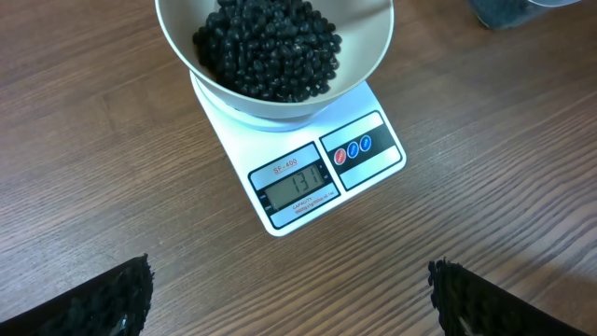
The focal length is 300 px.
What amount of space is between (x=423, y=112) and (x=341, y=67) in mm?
116

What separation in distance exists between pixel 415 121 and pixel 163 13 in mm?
253

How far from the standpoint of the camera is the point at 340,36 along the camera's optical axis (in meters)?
0.28

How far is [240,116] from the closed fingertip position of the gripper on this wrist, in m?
0.18

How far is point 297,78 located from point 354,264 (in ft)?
0.57

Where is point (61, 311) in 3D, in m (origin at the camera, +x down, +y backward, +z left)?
(0.029, -0.061, 0.049)

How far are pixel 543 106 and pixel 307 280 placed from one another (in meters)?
0.34

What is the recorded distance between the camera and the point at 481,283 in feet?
0.26

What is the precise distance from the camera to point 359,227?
289mm

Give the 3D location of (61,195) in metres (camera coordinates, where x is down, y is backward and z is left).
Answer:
(0.023, -0.256, 0.204)

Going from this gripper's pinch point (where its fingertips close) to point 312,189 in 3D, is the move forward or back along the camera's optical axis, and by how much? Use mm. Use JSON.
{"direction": "forward", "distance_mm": 178}

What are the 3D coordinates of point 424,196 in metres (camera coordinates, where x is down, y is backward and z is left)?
(0.028, -0.306, -0.126)

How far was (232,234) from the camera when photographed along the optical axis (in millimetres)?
270

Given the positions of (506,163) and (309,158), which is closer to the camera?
(309,158)

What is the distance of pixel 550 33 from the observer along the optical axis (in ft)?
1.25

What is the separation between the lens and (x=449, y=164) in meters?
0.32

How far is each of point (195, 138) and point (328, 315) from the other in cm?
20.2

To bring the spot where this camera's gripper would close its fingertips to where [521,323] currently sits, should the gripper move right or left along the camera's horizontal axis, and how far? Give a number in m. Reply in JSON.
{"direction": "right", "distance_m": 0.047}

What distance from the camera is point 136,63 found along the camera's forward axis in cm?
29.2

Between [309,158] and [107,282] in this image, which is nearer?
[107,282]

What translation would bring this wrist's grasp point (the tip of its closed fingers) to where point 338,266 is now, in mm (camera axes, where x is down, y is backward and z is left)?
(56, -183, -36)

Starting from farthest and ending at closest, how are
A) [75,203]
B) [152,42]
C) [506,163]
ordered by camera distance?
[506,163], [152,42], [75,203]

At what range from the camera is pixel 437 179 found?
0.31 metres

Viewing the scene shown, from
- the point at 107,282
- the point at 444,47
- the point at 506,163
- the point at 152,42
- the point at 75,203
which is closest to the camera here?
the point at 107,282

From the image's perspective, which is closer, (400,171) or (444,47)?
(400,171)

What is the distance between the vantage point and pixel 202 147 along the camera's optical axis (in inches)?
11.16

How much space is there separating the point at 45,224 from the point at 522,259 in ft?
1.47
